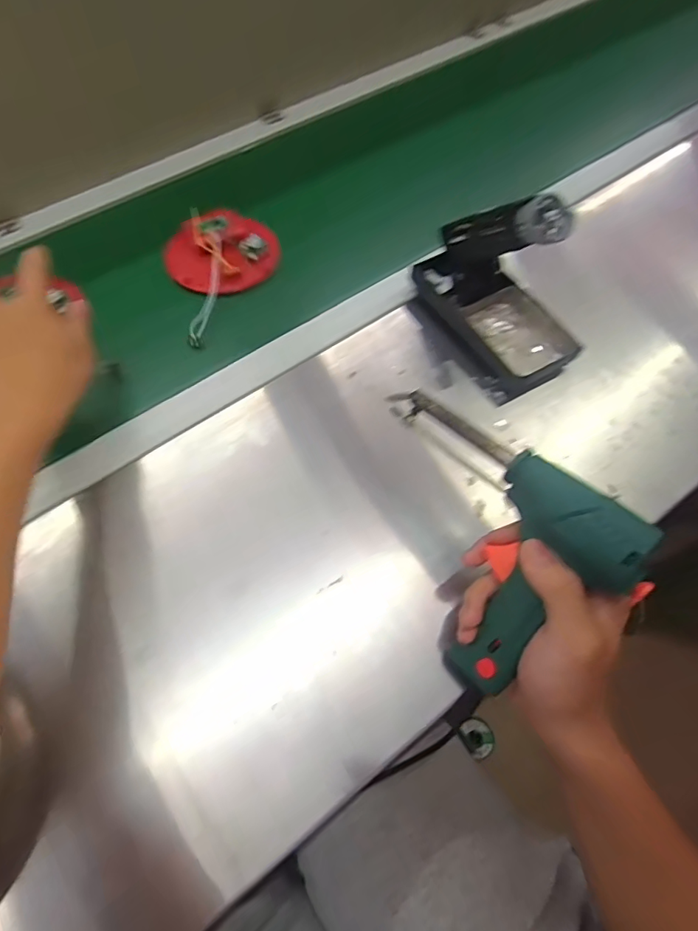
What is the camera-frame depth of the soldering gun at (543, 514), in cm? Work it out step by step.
Edges: (389, 396), (654, 553)
Physical size across the view ≈ 20.1 cm
Size in pixels = √((654 − 389)² + (553 − 396)²) = 308 px
Focal length ≈ 490 px
Distance = focal length × physical size / size in pixels = 490 × 20.1 / 308 = 32.0 cm
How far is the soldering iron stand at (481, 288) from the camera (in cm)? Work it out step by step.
Edges: (505, 203), (504, 403)
Physical size across the view ≈ 18.1 cm
Size in pixels = √((505 − 504)² + (403 − 203)²) = 200 px
Distance = focal length × physical size / size in pixels = 490 × 18.1 / 200 = 44.3 cm
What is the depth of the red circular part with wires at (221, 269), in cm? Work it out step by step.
Edges: (280, 246), (187, 340)
Physical size across the view ≈ 14.1 cm
Size in pixels = √((280 − 187)² + (340 − 246)²) = 132 px
Distance = focal length × physical size / size in pixels = 490 × 14.1 / 132 = 52.3 cm
